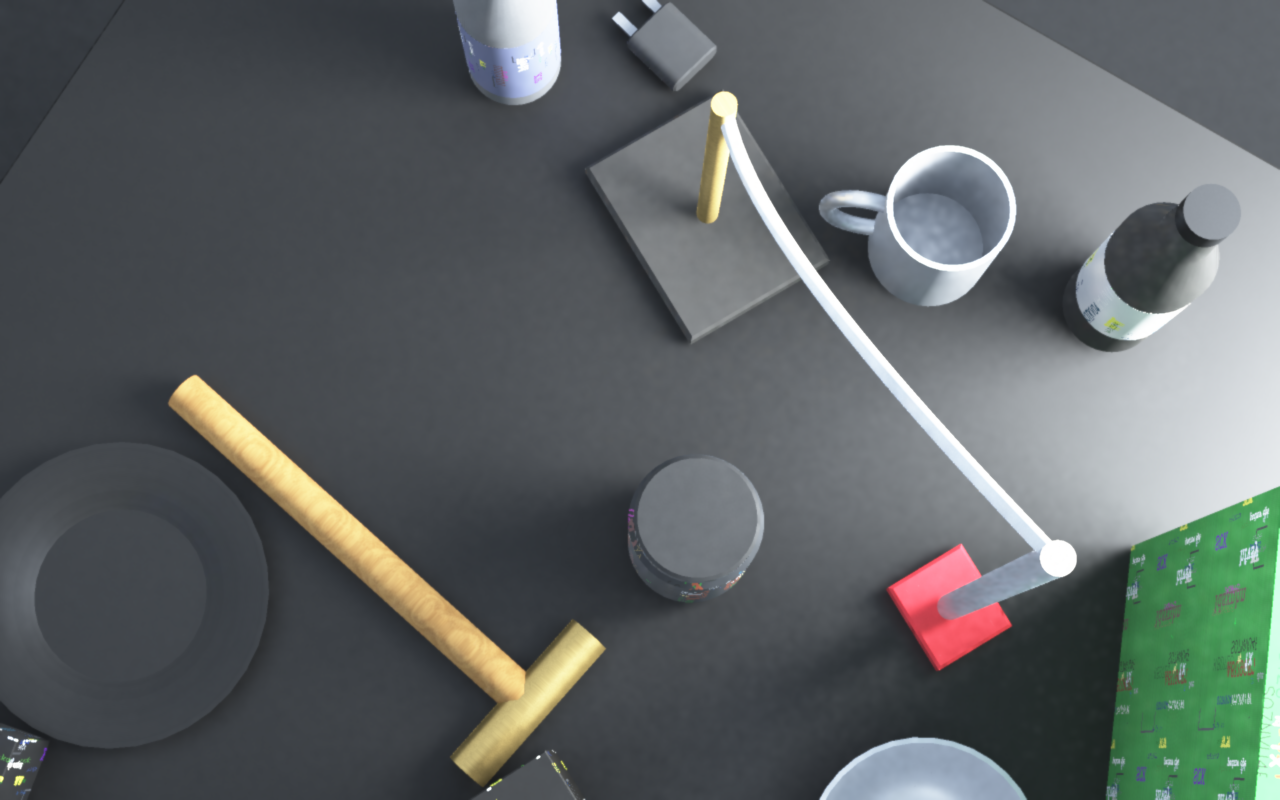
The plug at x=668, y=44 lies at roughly 4.3 feet from the camera.
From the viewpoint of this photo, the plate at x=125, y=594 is 4.2 feet away.
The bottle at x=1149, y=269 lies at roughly 3.8 feet from the camera.
